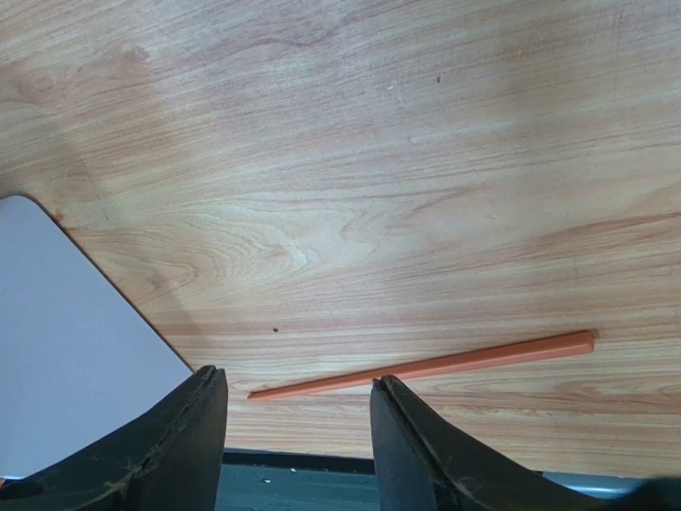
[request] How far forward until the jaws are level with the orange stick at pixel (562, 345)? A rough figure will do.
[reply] ~0.05 meters
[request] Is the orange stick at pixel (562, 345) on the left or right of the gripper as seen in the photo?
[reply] right
